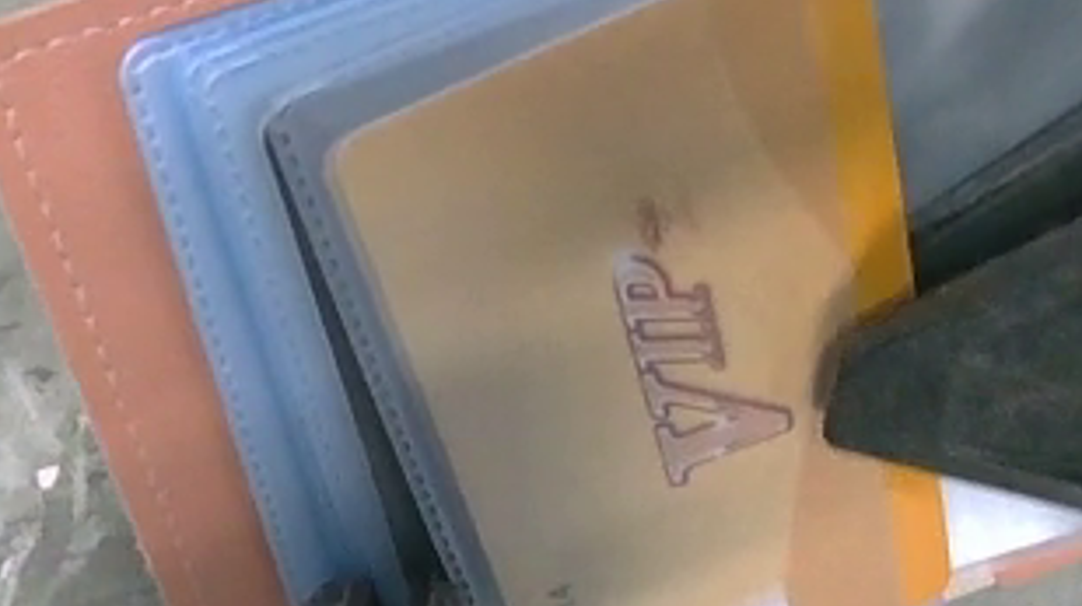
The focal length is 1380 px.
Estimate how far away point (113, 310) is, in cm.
13.5
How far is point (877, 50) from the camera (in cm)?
13.6
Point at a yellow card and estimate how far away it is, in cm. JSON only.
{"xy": [621, 236], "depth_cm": 13.5}
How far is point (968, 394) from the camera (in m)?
0.138
